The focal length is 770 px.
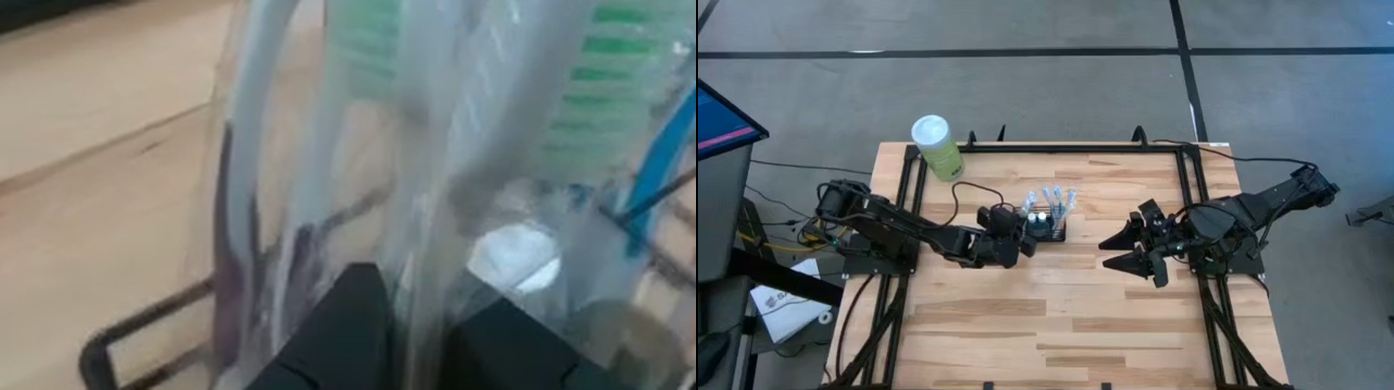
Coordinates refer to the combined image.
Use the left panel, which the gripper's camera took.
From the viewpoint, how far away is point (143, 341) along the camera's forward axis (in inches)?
10.02

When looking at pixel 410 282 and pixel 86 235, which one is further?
pixel 86 235

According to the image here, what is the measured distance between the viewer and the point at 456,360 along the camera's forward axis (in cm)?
8.2

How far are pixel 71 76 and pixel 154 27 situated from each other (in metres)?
0.05

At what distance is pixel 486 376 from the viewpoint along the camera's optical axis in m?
0.07

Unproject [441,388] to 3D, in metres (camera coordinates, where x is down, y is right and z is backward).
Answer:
(0.022, 0.010, -0.088)

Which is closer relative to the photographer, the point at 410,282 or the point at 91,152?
the point at 410,282

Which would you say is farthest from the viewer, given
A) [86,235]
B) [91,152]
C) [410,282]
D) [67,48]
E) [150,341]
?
[67,48]

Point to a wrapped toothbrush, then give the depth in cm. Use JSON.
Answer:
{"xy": [420, 310], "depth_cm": 9.1}

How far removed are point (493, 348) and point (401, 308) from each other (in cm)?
1.7

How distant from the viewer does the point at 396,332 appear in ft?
0.30

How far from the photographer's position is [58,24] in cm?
36.8

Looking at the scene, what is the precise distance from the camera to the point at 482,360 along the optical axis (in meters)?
0.08

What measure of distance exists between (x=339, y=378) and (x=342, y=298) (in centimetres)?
2.2

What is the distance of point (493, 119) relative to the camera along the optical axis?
85 mm

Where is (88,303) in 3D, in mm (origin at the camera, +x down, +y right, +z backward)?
(37, -89, -263)

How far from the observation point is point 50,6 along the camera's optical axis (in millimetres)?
368

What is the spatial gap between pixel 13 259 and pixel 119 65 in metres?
0.12
